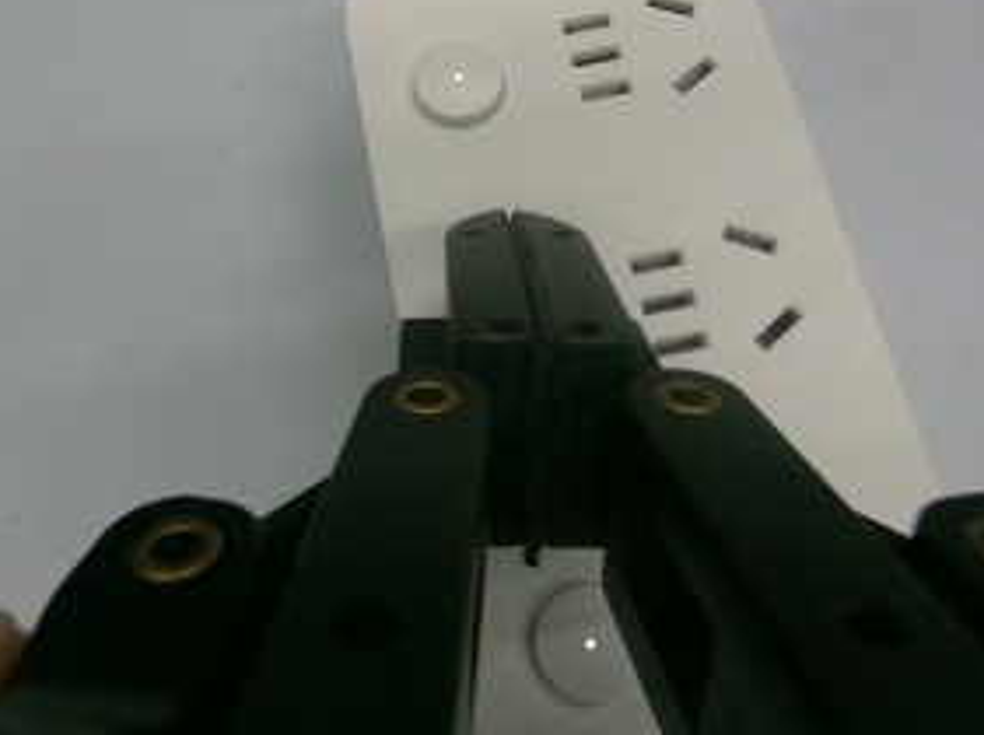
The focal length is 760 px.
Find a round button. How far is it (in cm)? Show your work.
Pixel: (456, 71)
Opposite edges: (414, 85), (502, 85)
Size in pixels = 502 - 414 = 88 px
Actual size ≈ 1.4 cm
Depth = focal length * actual size / size in pixels = 760 * 1.4 / 88 = 12.1 cm
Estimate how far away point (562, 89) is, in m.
0.12
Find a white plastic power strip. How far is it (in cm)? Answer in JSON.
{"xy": [576, 96], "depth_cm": 12.1}
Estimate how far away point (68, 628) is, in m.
0.05
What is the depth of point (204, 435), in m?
0.14
